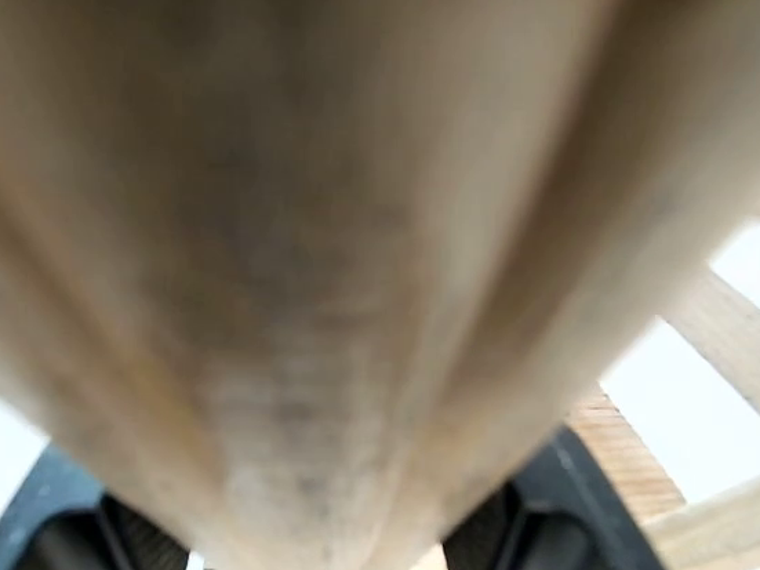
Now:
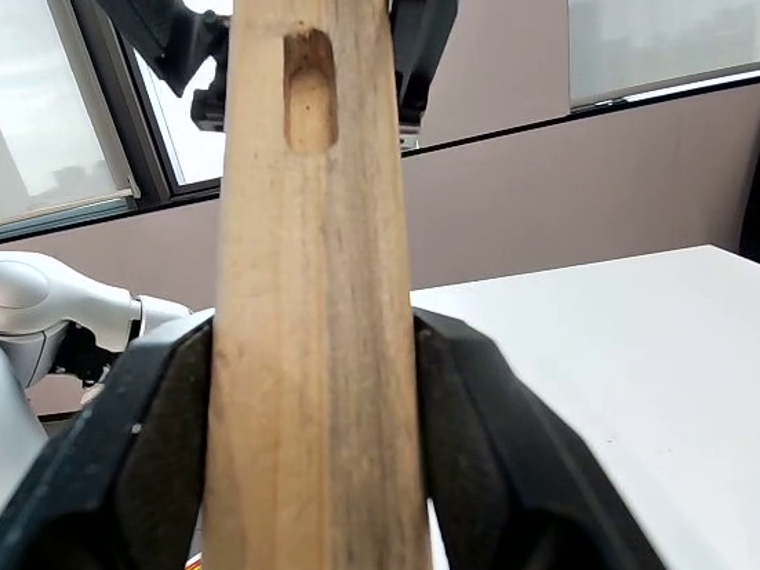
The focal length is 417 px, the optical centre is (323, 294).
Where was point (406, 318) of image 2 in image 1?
moved
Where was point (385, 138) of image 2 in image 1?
moved
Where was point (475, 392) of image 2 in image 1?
on the gripper
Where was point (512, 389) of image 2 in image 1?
on the gripper
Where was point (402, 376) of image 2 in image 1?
moved
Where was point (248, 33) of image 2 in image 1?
moved
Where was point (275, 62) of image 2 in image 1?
moved
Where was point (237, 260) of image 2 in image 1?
moved
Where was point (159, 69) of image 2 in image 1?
moved
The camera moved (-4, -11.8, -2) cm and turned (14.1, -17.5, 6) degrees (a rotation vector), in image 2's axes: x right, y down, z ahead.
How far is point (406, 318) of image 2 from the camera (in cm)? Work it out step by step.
Same point in image 1: it moved, so can't triangulate
Depth by eye ~ 8.6 cm
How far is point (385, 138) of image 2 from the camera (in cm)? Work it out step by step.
Same point in image 1: it moved, so can't triangulate
Depth by eye ~ 9.9 cm
